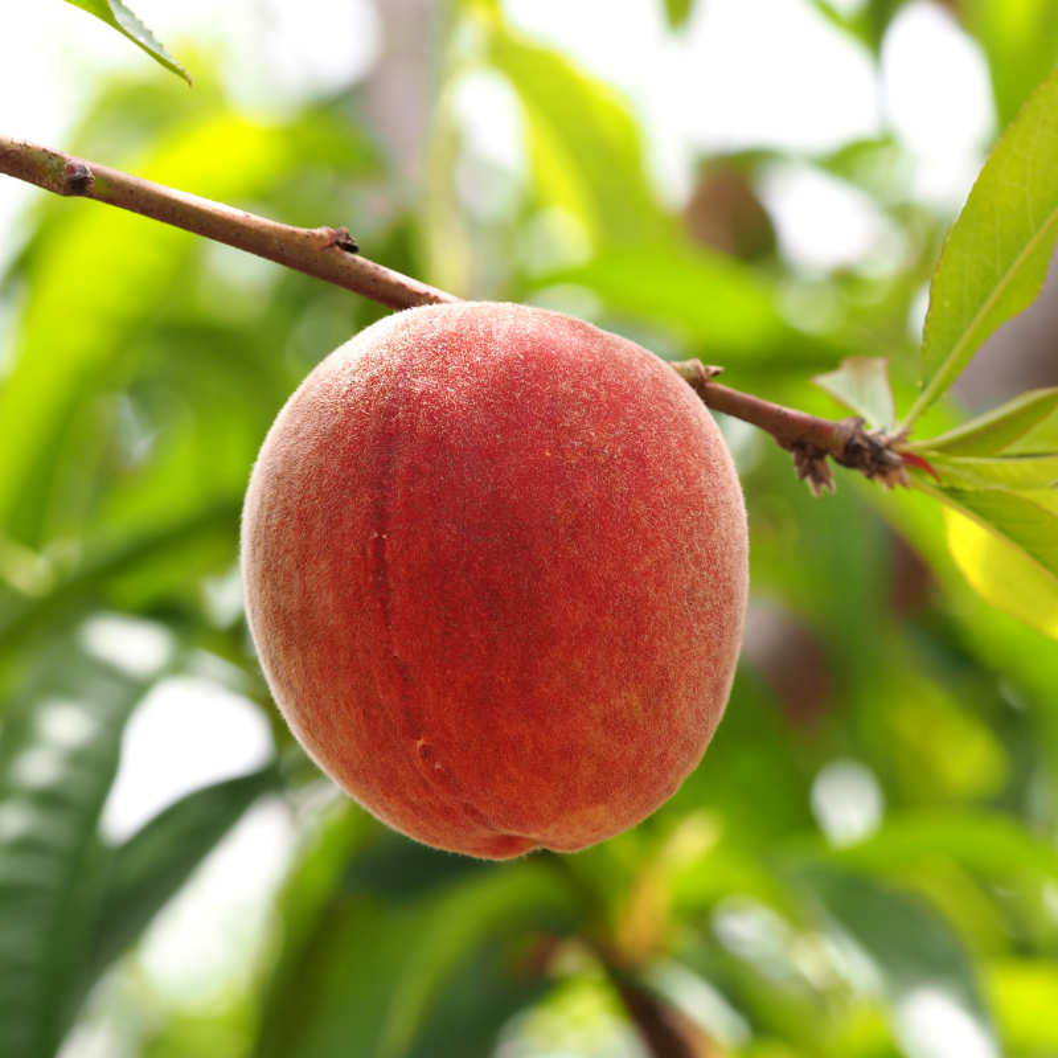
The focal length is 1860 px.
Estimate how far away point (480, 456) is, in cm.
22.9
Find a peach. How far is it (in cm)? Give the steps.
Pixel: (496, 577)
Edges: (437, 307), (556, 847)
Size in the image = sqrt((556 - 437)^2 + (847 - 307)^2) = 553 px
True size ≈ 6.9 cm
Distance = focal length * true size / size in the image = 1860 * 6.9 / 553 = 23.2 cm
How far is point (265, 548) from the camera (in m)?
0.241
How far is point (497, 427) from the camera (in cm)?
23.0
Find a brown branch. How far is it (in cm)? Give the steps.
Pixel: (804, 434)
Edges: (672, 365), (907, 482)
Size in the image = sqrt((907 - 672)^2 + (482 - 365)^2) = 263 px
True size ≈ 3.6 cm
Distance = focal length * true size / size in the image = 1860 * 3.6 / 263 = 25.5 cm
